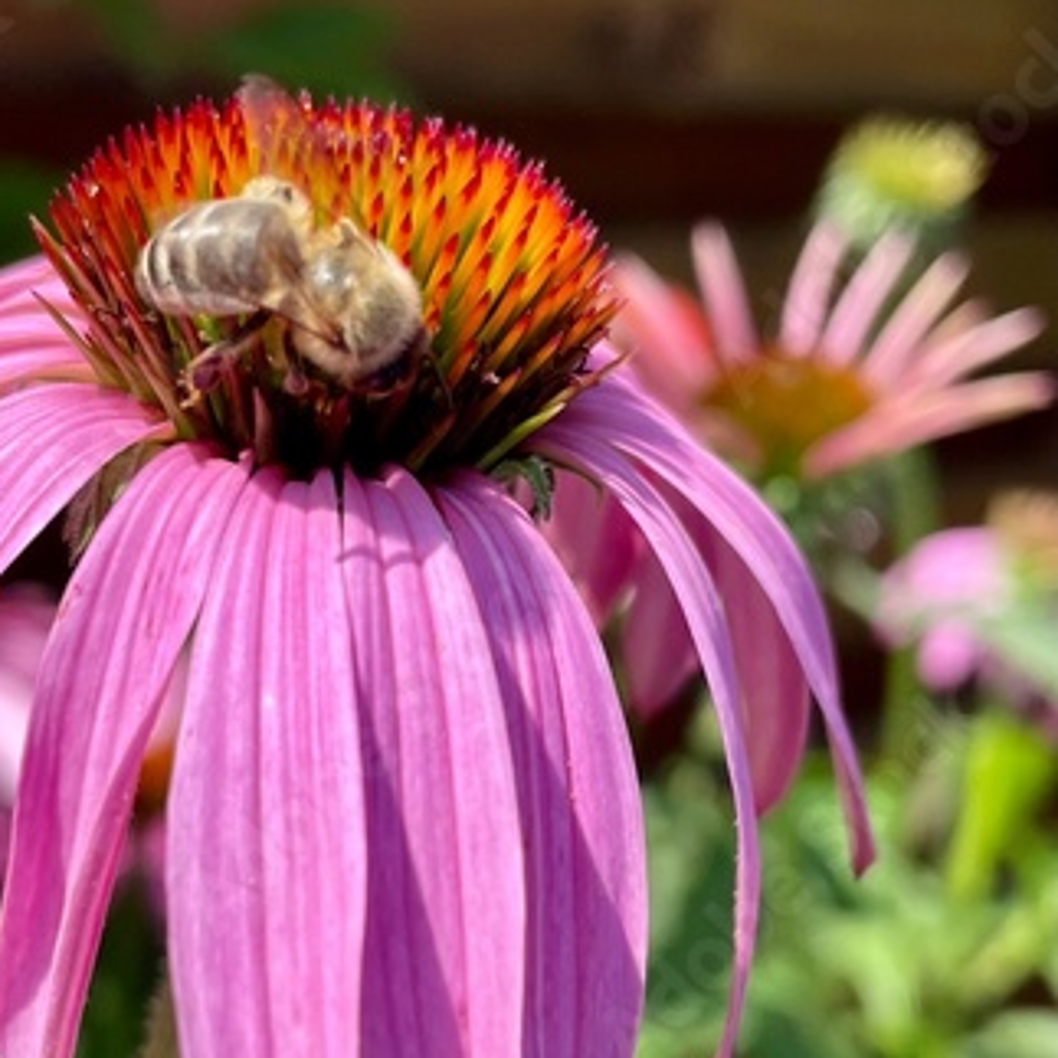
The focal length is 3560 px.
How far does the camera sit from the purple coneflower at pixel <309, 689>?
14.9 centimeters.
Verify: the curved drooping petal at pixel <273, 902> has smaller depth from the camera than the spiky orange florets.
Yep.
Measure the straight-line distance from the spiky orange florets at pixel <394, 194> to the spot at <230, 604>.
3.1 centimeters.
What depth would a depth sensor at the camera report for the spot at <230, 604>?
15.2 centimeters.
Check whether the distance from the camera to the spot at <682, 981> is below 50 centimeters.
Yep.
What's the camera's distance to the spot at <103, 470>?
16.4 centimeters.
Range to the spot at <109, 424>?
16.4 centimeters.
